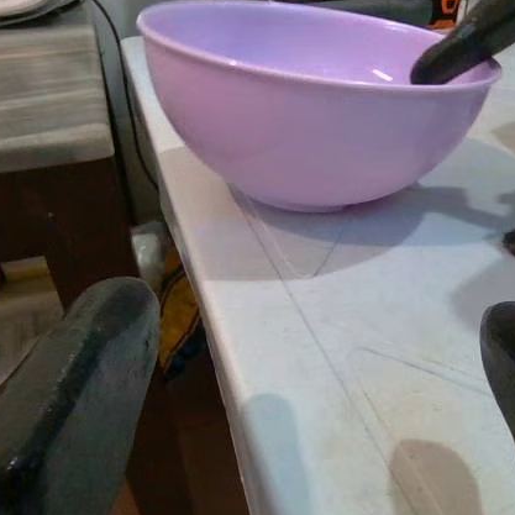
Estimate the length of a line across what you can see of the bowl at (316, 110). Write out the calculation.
True size ~ 11.8 cm
Opposite edges: (153, 83), (465, 135)
Size in the image = sqrt((465 - 153)**2 + (135 - 83)**2) = 316 px
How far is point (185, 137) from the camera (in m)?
0.197
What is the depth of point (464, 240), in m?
0.200
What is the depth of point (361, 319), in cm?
16.2
